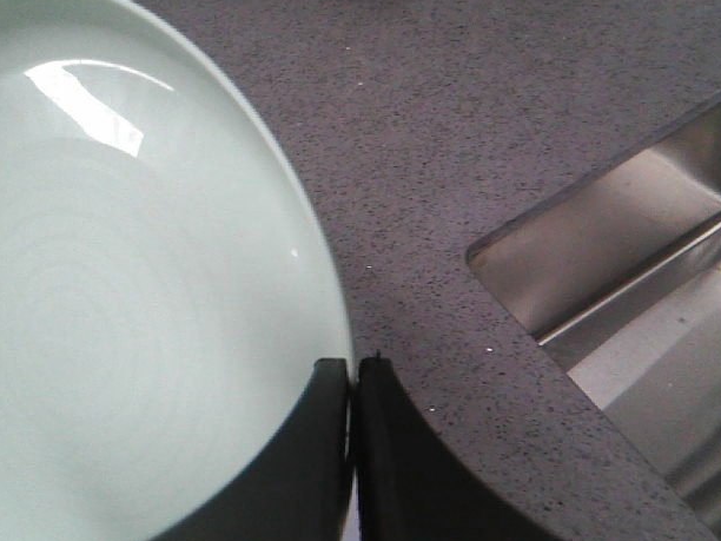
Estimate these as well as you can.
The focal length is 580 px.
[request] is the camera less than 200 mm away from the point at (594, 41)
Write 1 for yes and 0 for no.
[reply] 0
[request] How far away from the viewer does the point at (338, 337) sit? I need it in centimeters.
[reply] about 14.3 cm
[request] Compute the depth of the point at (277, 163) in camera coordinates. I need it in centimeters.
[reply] about 14.5 cm
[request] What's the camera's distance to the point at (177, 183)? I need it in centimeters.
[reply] about 15.2 cm
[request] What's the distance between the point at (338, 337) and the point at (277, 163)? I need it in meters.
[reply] about 0.046 m
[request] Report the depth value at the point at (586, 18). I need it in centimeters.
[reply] about 55.8 cm
